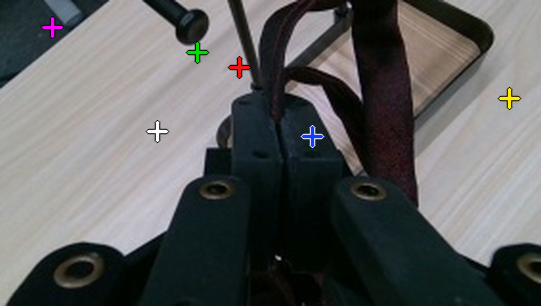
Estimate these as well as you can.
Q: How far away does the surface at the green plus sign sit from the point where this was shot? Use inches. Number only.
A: 14.8
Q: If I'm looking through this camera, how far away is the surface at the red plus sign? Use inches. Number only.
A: 14.2
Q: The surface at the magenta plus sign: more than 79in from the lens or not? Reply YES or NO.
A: NO
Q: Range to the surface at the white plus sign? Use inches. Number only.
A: 13.7
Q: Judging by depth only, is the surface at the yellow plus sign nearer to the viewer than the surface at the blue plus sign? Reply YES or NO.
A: NO
